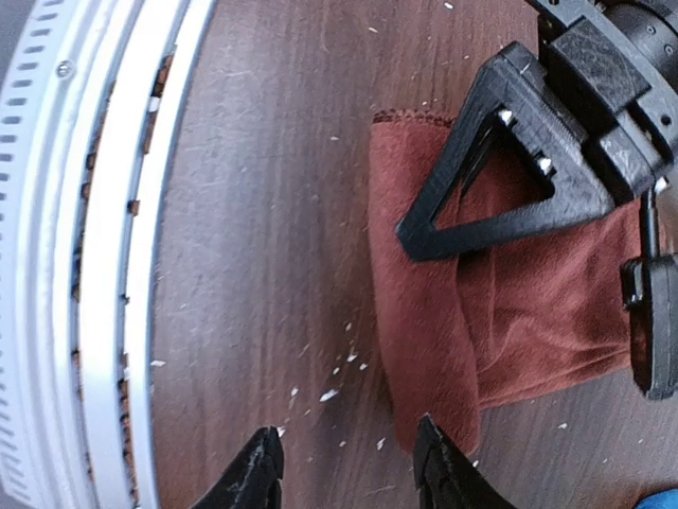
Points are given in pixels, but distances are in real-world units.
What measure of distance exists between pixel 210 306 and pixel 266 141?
0.080 meters

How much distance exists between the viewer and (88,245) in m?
0.146

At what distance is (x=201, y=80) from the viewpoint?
151mm

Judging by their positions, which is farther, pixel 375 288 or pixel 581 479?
pixel 581 479

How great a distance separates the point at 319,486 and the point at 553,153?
18.9 centimetres

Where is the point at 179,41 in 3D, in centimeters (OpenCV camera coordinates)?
(-8.4, -10.7, 14.8)

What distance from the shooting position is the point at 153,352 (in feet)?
0.500

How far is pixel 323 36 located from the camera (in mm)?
158

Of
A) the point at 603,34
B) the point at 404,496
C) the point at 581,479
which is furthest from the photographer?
the point at 581,479

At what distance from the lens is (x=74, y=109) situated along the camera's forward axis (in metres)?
0.139

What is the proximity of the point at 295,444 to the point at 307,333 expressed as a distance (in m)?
0.061

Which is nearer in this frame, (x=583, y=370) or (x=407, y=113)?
(x=407, y=113)

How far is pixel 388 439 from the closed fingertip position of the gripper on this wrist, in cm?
9.1

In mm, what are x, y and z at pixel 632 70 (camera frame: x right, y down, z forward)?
(75, -47, 63)

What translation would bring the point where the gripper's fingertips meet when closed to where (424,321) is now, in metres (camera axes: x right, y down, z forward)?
(0.031, -0.026, 0.052)

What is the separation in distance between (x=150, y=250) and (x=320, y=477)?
14.4cm

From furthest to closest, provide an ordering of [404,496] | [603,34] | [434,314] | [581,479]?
1. [581,479]
2. [404,496]
3. [434,314]
4. [603,34]

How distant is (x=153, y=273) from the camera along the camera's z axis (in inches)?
5.96

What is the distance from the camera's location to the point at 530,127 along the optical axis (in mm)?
102

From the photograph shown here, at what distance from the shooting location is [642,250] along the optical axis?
102mm

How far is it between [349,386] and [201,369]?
0.234 feet

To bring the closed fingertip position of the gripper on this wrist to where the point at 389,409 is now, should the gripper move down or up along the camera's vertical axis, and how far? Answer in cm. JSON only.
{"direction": "down", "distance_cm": 2.5}

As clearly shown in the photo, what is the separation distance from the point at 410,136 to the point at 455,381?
4.05 inches

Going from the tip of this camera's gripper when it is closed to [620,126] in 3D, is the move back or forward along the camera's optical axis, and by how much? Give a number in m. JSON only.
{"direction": "back", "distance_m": 0.020}

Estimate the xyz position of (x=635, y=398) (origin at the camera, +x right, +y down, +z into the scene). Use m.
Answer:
(0.223, 0.112, 0.197)

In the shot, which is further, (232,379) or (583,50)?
(232,379)

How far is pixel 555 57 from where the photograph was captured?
0.254ft
